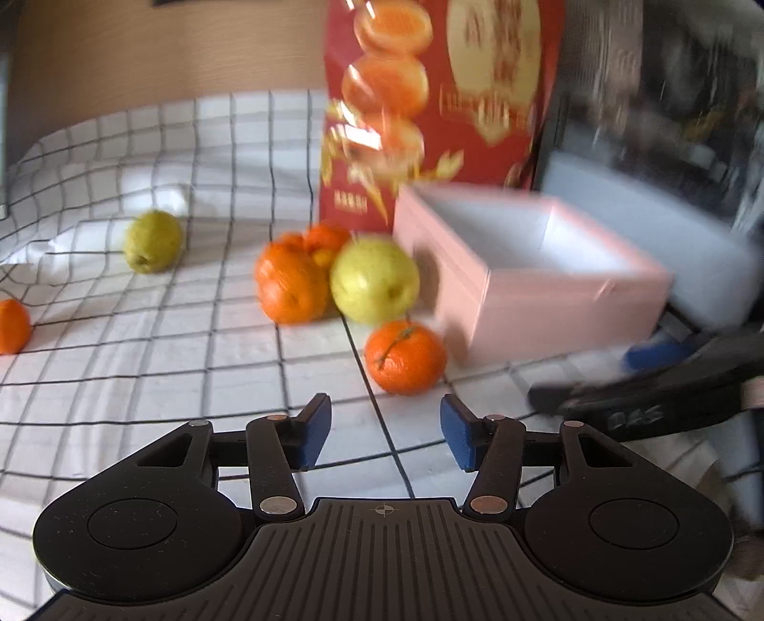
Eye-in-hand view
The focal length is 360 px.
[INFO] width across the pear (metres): 0.06
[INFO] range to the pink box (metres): 0.21
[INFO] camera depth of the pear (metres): 0.22
